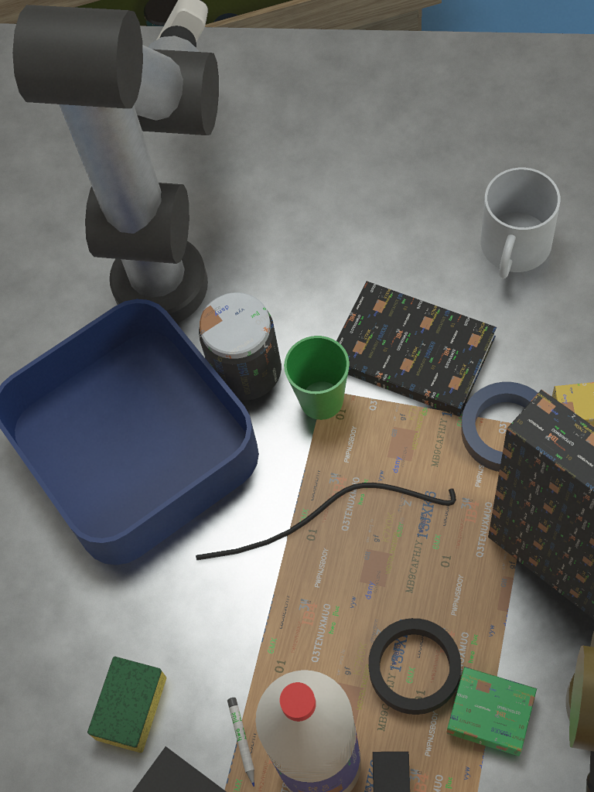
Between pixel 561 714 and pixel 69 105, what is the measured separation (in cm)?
81.4

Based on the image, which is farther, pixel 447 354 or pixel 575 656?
pixel 447 354

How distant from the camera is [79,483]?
4.947ft

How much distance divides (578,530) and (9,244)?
2.810ft

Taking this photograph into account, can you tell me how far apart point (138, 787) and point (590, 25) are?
210.4 cm

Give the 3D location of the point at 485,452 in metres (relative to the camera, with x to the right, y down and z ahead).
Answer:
(0.218, 0.065, 1.461)

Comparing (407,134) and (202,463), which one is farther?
(407,134)

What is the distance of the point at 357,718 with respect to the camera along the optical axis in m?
1.364

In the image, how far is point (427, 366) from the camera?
151.5 cm

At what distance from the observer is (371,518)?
146.2cm

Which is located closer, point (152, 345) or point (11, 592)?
point (11, 592)

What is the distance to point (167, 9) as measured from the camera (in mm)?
2545

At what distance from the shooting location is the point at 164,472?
4.939 ft

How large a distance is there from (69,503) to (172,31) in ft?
1.894

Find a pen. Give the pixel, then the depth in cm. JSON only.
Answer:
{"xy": [241, 739], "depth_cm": 135.4}

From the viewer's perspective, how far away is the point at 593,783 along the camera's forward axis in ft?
3.370

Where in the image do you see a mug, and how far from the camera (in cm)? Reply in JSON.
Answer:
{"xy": [519, 209], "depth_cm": 161.6}

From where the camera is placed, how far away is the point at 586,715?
981 millimetres

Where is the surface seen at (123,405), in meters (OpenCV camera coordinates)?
(-0.213, 0.012, 1.548)
